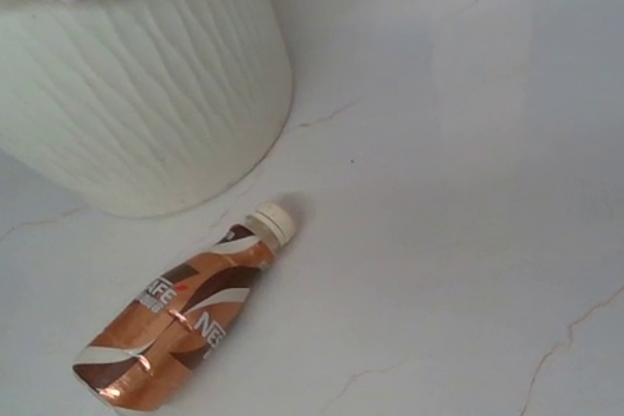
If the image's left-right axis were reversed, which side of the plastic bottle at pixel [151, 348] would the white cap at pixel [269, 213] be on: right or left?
left

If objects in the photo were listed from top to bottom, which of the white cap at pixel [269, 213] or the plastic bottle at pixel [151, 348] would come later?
the plastic bottle

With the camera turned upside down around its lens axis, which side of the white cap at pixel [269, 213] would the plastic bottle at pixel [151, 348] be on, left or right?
right

